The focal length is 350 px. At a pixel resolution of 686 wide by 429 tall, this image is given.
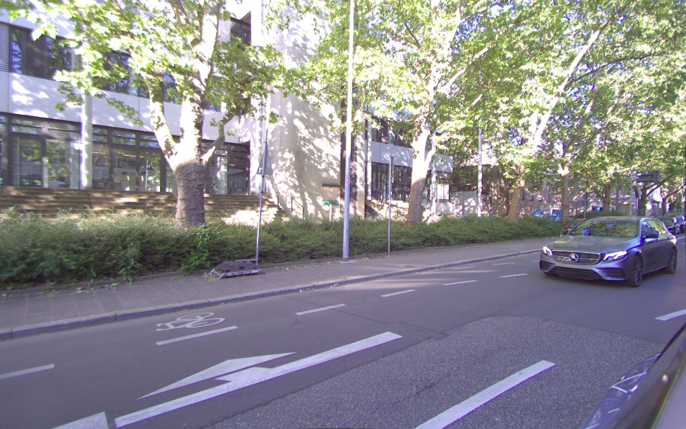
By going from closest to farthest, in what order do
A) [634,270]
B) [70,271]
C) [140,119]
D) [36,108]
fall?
[70,271] → [634,270] → [140,119] → [36,108]

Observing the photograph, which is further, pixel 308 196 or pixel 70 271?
pixel 308 196

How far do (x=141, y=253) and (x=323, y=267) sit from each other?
13.9 feet

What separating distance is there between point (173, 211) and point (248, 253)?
7.46 feet

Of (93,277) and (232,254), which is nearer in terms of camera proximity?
(93,277)

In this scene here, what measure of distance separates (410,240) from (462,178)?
31.2 meters

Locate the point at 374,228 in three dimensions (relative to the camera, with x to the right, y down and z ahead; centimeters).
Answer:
(130, 63, 1258)

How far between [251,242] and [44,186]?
12.1 metres

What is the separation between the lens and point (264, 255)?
30.6 feet

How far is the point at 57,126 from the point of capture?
66.4 ft

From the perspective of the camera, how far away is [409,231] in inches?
527

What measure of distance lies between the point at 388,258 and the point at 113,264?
7236 mm

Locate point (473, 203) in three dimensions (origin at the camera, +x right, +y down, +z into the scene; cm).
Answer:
(1721, -78, 4522)

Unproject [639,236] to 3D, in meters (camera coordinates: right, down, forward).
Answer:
(6.83, 0.56, 8.05)

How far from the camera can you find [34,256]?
244 inches

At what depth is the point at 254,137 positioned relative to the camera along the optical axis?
2047cm

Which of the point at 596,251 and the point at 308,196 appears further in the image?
the point at 308,196

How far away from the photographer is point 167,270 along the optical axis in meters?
7.64

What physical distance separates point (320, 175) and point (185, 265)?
42.7ft

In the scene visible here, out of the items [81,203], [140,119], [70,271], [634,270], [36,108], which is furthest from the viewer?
[36,108]

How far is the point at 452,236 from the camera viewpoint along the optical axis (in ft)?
48.2

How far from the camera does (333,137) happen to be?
20.7 metres

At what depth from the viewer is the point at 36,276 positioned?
642 centimetres
